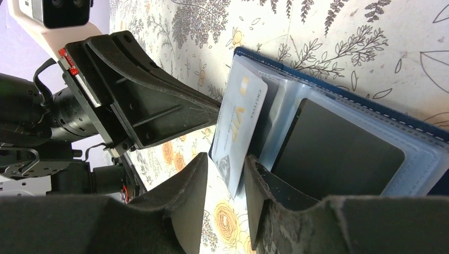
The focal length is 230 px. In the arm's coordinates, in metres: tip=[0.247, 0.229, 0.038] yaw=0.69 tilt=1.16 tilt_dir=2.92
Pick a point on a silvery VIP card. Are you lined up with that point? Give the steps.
Silvery VIP card: pixel (238, 124)
Spot straight below the gripper: (240, 155)
Error right in the picture ≈ 0.001 m
Error up in the picture ≈ 0.021 m
Picture right, in the arm's axes = (cos(yaw), sin(yaw)) = (cos(0.69), sin(0.69)) = (0.771, 0.637)
Picture up, in the arm's axes = (-sin(yaw), cos(yaw)) = (-0.637, 0.771)
Move = error right × picture right + error up × picture up = 0.001 × (0.771, 0.637) + 0.021 × (-0.637, 0.771) = (-0.013, 0.017) m
New position = tip + move = (0.247, 0.229) + (-0.013, 0.017) = (0.234, 0.246) m
Length of the move = √((-0.013)² + 0.017²) = 0.021 m
Lined up (within 0.02 m)? 0.021 ≥ 0.02, so no
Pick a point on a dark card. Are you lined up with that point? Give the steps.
Dark card: pixel (338, 153)
Spot straight below the gripper: (240, 155)
Error right in the picture ≈ 0.067 m
Error up in the picture ≈ 0.011 m
Picture right, in the arm's axes = (cos(yaw), sin(yaw)) = (cos(0.69), sin(0.69)) = (0.771, 0.637)
Picture up, in the arm's axes = (-sin(yaw), cos(yaw)) = (-0.637, 0.771)
Move = error right × picture right + error up × picture up = 0.067 × (0.771, 0.637) + 0.011 × (-0.637, 0.771) = (0.045, 0.051) m
New position = tip + move = (0.247, 0.229) + (0.045, 0.051) = (0.292, 0.280) m
Length of the move = √(0.045² + 0.051²) = 0.068 m
Lined up (within 0.02 m)? 0.068 ≥ 0.02, so no
